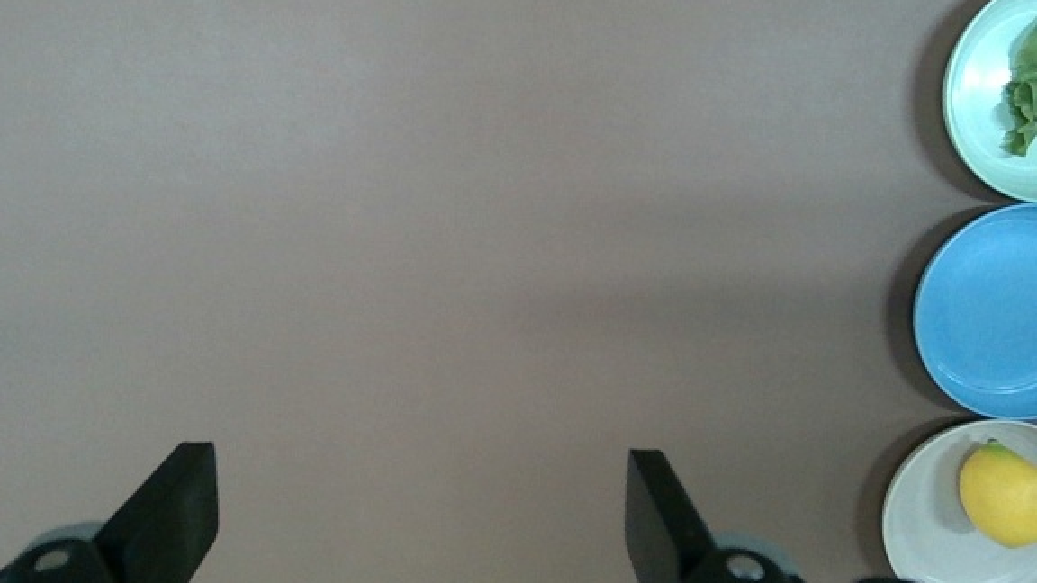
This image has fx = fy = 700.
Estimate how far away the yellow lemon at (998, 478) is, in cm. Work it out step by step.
Physical size ≈ 8.5 cm
Opposite edges: (998, 441), (998, 542)
Size in the image = 542 − 441 = 101 px
Distance from the camera = focal length × physical size / size in the image = 700 × 8.5 / 101 = 58.9 cm
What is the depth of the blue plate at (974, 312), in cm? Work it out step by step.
Physical size ≈ 17.5 cm
Opposite edges: (974, 220), (974, 411)
Size in the image = 411 − 220 = 191 px
Distance from the camera = focal length × physical size / size in the image = 700 × 17.5 / 191 = 64.1 cm
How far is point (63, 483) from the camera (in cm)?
64.8
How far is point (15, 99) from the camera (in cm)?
60.7
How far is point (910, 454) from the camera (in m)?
0.65
